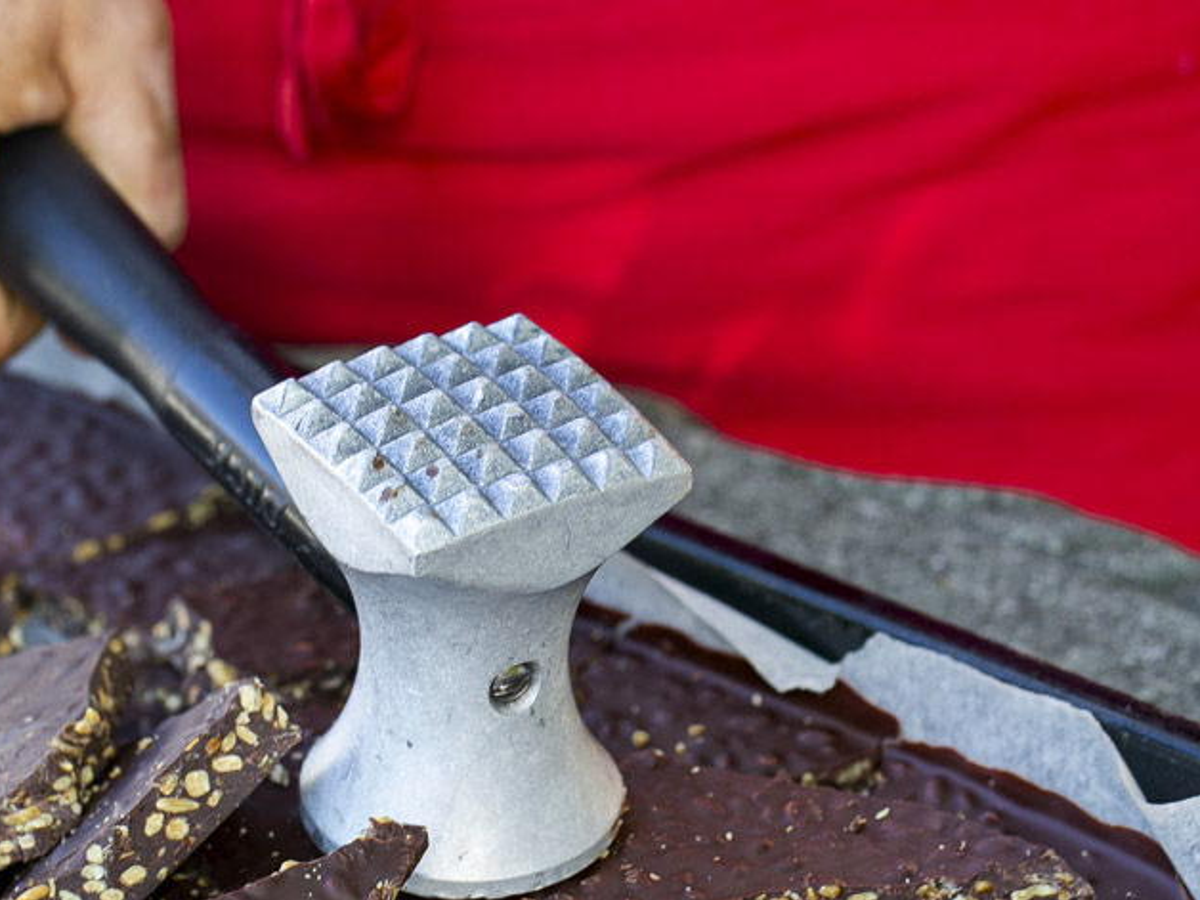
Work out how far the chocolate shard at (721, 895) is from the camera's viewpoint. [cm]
39.7 centimetres
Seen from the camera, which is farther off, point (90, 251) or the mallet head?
Point (90, 251)
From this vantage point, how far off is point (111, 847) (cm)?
38.7 centimetres
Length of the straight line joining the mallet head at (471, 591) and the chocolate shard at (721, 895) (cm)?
6.0 centimetres
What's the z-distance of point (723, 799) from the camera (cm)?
42.0 centimetres
